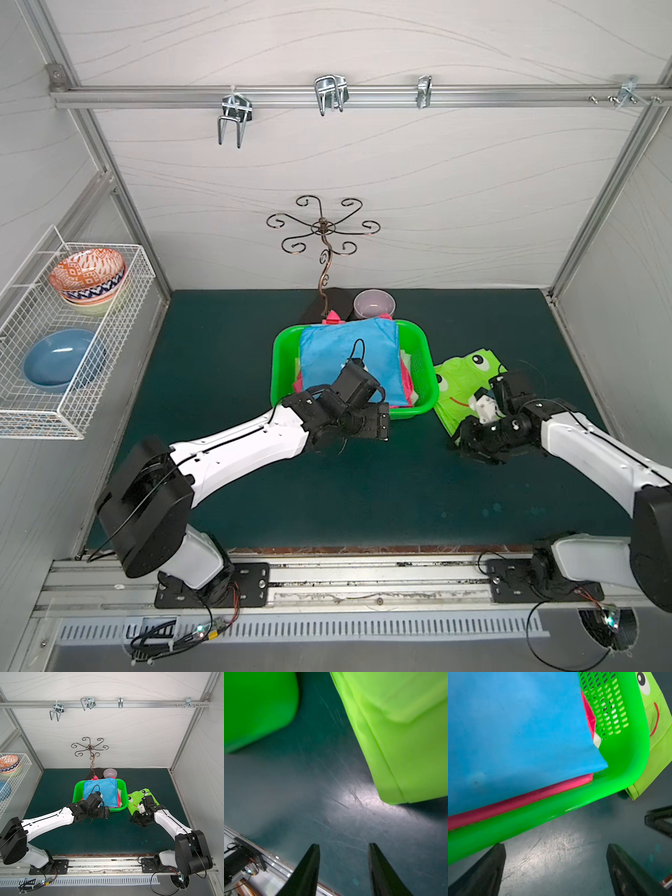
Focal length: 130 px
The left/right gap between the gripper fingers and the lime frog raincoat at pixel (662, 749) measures 0.254 meters right.
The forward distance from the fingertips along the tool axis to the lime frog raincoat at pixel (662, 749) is 0.240 meters.
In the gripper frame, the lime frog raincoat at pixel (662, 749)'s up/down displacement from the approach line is 0.017 meters up.
